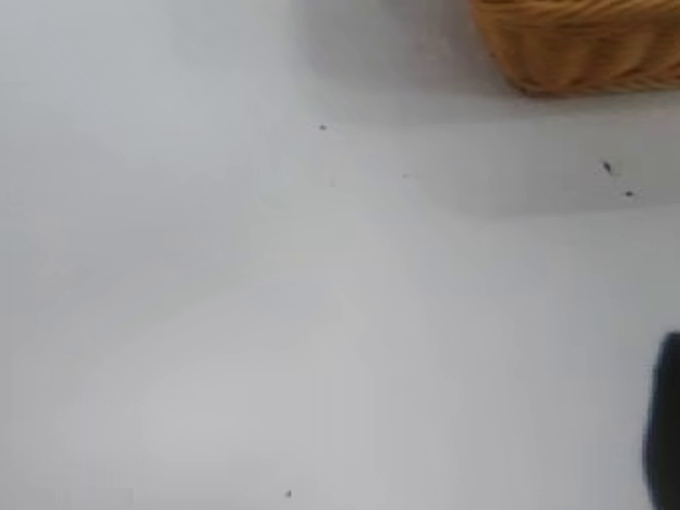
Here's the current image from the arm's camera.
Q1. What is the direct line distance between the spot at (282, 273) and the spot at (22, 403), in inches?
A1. Approx. 4.1 in

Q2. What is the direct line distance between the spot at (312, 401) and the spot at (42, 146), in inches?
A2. Approx. 6.5 in

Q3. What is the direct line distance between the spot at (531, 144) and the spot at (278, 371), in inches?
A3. Approx. 5.8 in

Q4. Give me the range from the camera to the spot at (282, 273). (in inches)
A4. Approx. 15.5 in

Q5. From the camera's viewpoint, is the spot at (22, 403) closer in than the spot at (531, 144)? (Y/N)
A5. Y

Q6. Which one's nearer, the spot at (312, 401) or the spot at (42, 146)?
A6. The spot at (312, 401)

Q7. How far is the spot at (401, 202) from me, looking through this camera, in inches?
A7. Approx. 16.2 in

